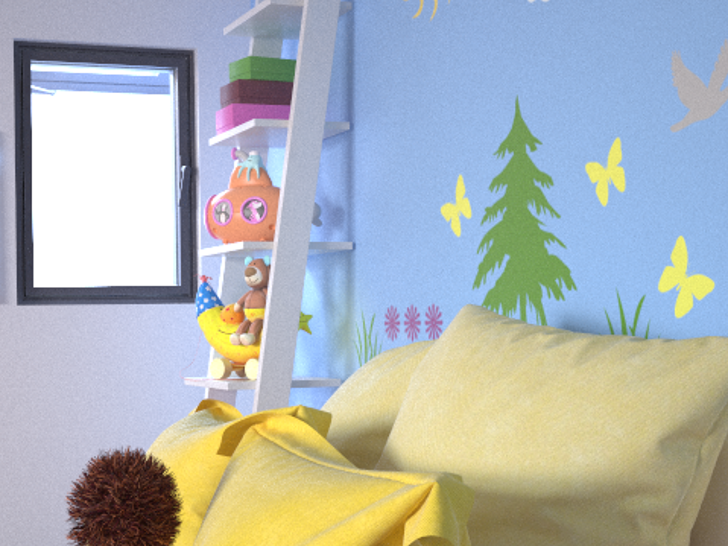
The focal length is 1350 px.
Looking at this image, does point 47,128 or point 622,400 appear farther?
point 47,128

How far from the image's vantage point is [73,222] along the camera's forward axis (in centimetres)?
353

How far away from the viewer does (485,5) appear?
8.16 ft

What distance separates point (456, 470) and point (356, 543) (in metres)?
0.32

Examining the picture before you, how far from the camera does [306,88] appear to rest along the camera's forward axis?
297 centimetres

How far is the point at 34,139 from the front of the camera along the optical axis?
3.50m

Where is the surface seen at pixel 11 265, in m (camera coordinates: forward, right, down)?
(3.40, -0.91, -0.02)

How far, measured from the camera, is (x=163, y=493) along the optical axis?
1.77m

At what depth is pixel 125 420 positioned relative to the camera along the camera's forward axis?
138 inches

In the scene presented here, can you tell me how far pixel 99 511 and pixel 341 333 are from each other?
4.70 feet

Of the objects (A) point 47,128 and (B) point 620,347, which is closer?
(B) point 620,347

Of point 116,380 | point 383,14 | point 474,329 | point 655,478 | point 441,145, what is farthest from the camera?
point 116,380

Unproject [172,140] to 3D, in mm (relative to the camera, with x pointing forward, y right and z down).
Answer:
(3652, -523, -361)

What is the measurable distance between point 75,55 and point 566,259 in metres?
1.78

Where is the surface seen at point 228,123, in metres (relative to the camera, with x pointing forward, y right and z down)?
(3.15, -0.32, -0.35)

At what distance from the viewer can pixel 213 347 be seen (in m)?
3.10

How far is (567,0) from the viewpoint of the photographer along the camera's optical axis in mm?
2236

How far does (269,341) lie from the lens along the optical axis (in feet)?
9.54

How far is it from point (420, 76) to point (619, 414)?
4.03ft

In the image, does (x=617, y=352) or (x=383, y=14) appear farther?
(x=383, y=14)

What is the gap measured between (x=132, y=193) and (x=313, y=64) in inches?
33.3

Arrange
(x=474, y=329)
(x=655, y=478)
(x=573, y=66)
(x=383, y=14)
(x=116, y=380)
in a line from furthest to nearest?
(x=116, y=380)
(x=383, y=14)
(x=573, y=66)
(x=474, y=329)
(x=655, y=478)

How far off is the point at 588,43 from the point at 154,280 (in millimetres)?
1752
